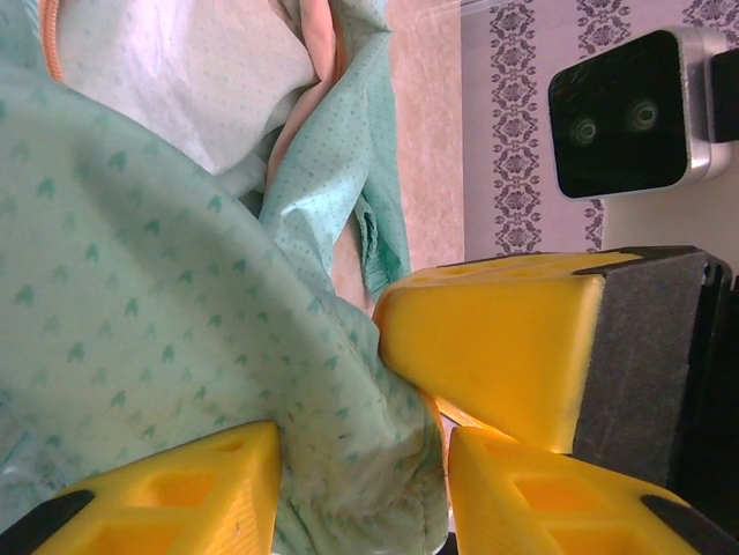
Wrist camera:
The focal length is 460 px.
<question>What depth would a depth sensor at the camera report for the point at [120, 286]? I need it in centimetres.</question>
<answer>7.6 centimeters</answer>
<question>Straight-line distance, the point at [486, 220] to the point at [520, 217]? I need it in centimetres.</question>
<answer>5.2 centimeters</answer>
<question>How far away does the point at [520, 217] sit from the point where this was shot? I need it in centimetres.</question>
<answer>71.9 centimeters</answer>
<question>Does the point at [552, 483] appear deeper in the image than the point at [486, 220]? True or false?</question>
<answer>false</answer>
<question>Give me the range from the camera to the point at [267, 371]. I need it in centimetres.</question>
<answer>8.6 centimeters</answer>
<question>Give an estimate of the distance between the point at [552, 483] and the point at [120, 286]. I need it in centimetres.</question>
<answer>7.8 centimeters</answer>
